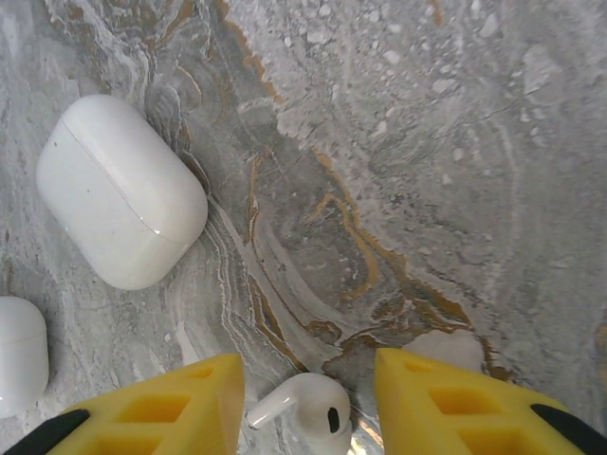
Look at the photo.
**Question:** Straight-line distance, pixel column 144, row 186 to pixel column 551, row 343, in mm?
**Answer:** 112 millimeters

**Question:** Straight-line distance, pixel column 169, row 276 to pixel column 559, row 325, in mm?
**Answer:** 113 millimeters

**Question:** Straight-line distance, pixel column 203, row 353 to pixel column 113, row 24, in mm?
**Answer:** 120 millimeters

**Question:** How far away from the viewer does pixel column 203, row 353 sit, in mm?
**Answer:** 122 millimeters

